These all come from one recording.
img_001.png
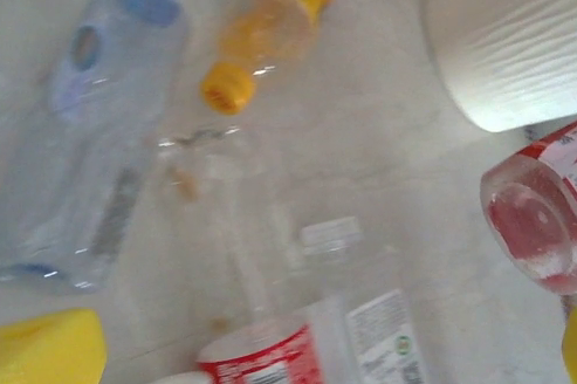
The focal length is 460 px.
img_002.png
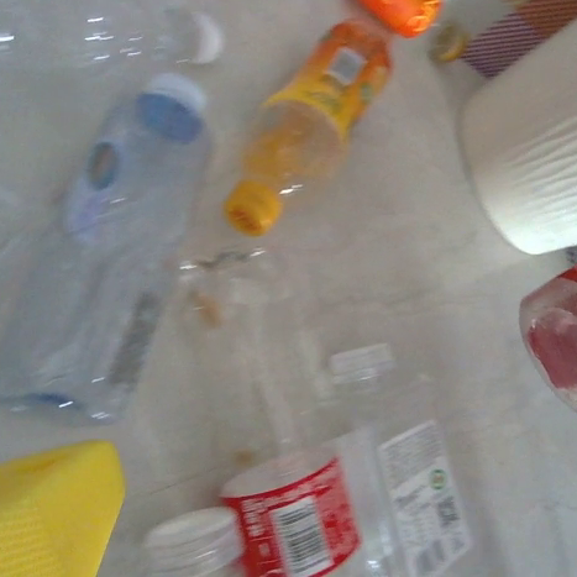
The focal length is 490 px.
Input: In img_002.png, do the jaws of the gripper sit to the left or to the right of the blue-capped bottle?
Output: right
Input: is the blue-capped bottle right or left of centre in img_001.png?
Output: left
